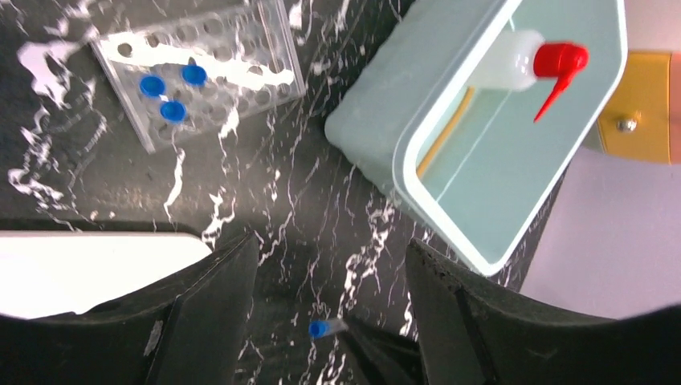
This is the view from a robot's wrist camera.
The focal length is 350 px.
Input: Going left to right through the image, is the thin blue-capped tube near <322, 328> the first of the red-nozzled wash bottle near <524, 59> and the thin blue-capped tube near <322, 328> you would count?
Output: yes
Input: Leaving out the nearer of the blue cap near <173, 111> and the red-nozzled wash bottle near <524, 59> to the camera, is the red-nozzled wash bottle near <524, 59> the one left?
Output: yes
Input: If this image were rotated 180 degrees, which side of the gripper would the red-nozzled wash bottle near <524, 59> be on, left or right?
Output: left
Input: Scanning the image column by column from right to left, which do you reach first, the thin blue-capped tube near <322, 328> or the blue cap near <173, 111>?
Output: the thin blue-capped tube
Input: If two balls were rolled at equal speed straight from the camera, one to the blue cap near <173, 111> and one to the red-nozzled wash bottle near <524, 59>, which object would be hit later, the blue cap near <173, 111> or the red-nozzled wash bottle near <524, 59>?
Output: the red-nozzled wash bottle
